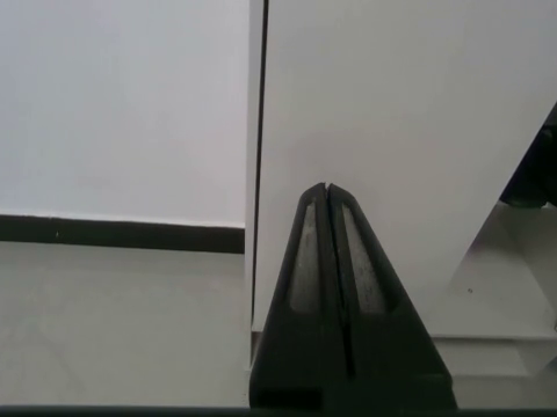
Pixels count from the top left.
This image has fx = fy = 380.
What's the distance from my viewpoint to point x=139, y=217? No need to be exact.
~71 cm

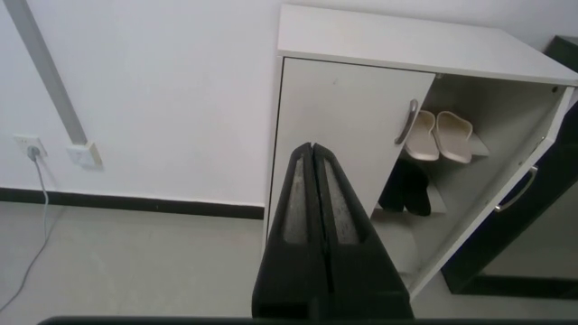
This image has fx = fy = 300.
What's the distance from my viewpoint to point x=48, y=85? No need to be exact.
~73 cm

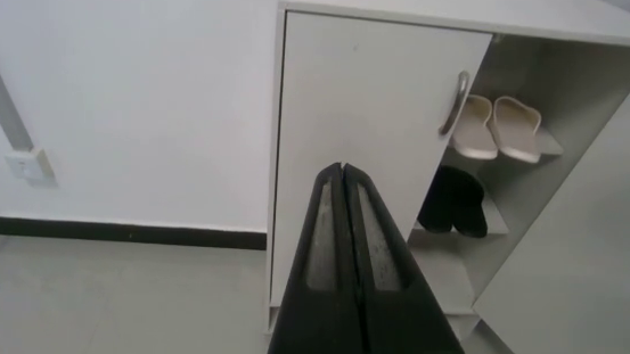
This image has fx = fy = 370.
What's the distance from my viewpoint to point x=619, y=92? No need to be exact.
~53 cm

